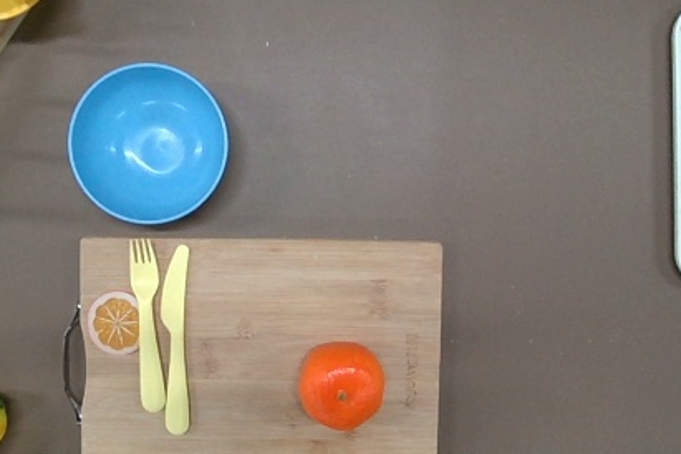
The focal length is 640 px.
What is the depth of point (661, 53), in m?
0.586
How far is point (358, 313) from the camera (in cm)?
58.3
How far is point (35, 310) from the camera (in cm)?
59.8
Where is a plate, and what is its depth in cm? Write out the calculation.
Location: (149, 136)
Edge pixels: (148, 63), (148, 224)
Span in pixels = 224 - 63 = 161 px
Real span ~ 13.5 cm
Distance from the camera = focal length * real span / span in pixels = 640 * 13.5 / 161 = 53.7 cm
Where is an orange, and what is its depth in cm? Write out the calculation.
Location: (340, 381)
Edge pixels: (342, 342), (342, 429)
Span in pixels = 429 - 342 = 87 px
Real span ~ 7.3 cm
Distance from the camera = focal length * real span / span in pixels = 640 * 7.3 / 87 = 53.7 cm
